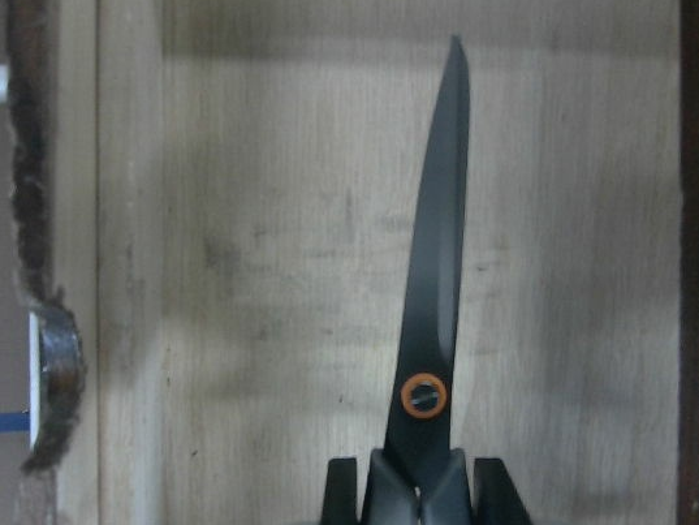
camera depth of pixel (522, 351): 9 inches.
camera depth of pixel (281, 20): 8 inches.
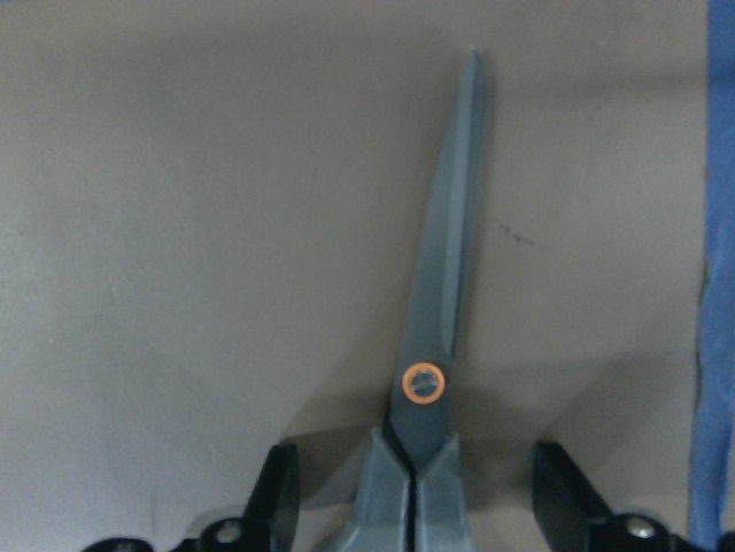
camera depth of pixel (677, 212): 5 inches.
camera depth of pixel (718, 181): 5 inches.
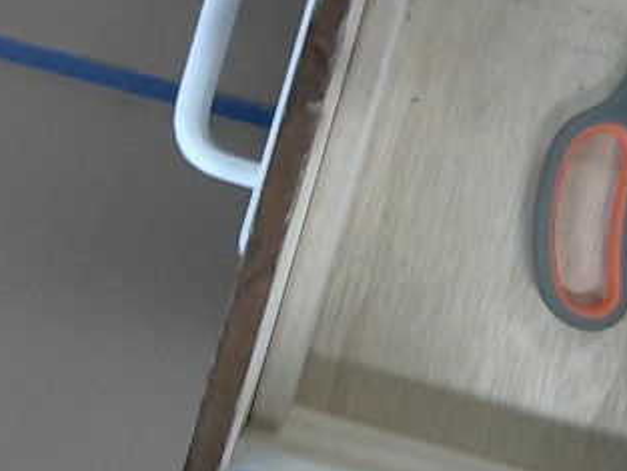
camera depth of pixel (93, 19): 17 inches.
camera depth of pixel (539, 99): 12 inches.
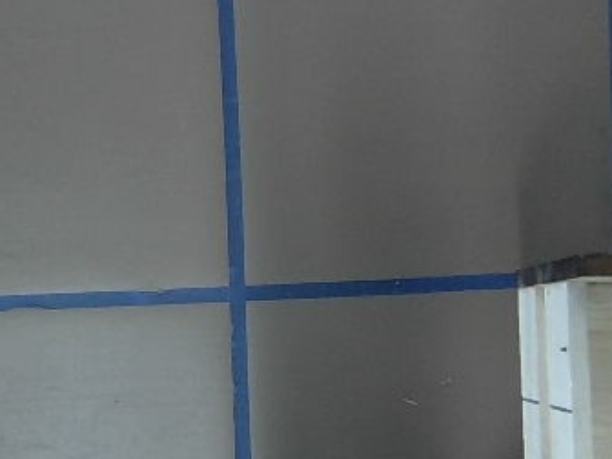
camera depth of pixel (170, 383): 21 inches.
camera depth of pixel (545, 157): 22 inches.
